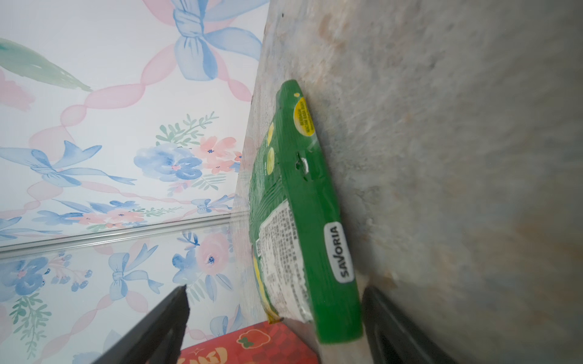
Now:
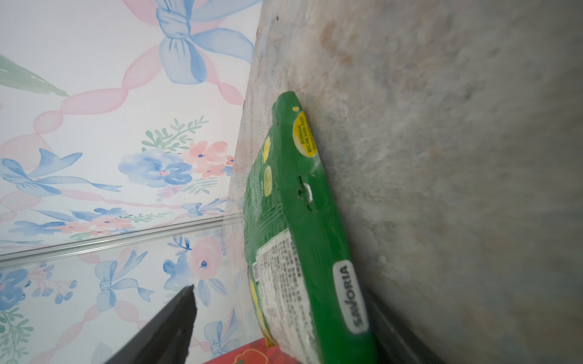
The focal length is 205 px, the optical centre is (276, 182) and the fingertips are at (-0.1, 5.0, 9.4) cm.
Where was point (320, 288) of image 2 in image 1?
[312, 246]
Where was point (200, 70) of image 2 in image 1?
[212, 67]
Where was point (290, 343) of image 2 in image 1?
[287, 302]
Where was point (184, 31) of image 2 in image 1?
[198, 30]
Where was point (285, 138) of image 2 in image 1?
[286, 120]
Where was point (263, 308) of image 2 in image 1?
[264, 278]
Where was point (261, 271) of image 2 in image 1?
[263, 243]
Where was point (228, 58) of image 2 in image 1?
[238, 56]
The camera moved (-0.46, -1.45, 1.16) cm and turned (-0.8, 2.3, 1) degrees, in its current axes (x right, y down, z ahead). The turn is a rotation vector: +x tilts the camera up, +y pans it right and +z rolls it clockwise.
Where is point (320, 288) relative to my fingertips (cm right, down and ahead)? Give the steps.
Match in image 1: (312, 246)
Lens distortion: small
Without the rotation = (312, 246) rotated by (0.8, -2.3, -1) degrees = (305, 242)
Parallax in y = 242 − 288 = -46 px
Pixels from centre = 242 − 182 = 60 px
Depth = (focal length × move down − pixels from centre × move ahead) ÷ parallax = (205 × (-1.45) − 60 × 1.16) ÷ (-46) = (-297.25 − 69.6) ÷ (-46) = -366.85 ÷ (-46) = 8.0 cm
Right of the camera ≈ 1.7 cm
Down from the camera ≈ 3.9 cm
From the fingertips = (right, down, depth) − fingertips = (1.7, 3.9, 8.0) − (-0.1, 5.0, 9.4) = (1.8, -1.1, -1.4) cm
Between the fingers? maybe
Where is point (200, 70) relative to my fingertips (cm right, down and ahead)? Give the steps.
Match in image 1: (212, 67)
Lens distortion: small
Without the rotation = (212, 67) rotated by (0.8, -2.3, -1) degrees = (200, 63)
Parallax in y = 63 − 70 = -7 px, too small to triangulate
Depth by eye ≈ 26.4 cm
Right of the camera ≈ -9.7 cm
Down from the camera ≈ -13.5 cm
From the fingertips = (right, down, depth) − fingertips = (-9.7, -13.5, 26.4) − (-0.1, 5.0, 9.4) = (-9.6, -18.5, 17.0) cm
Between the fingers? no
